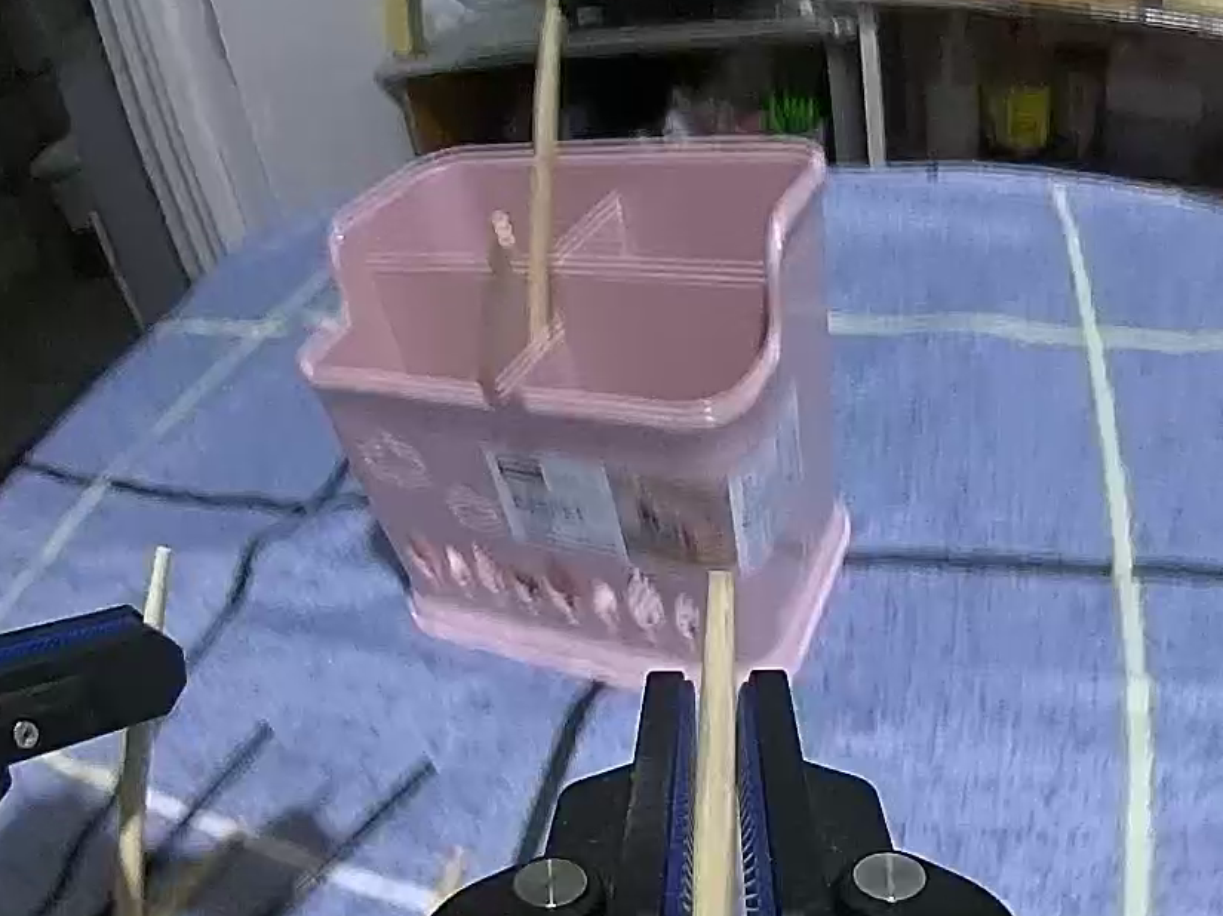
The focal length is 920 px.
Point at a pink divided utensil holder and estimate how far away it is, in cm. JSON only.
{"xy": [559, 497], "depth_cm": 24.8}
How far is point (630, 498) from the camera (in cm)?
23.7
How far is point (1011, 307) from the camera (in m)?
0.430
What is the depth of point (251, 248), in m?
0.644
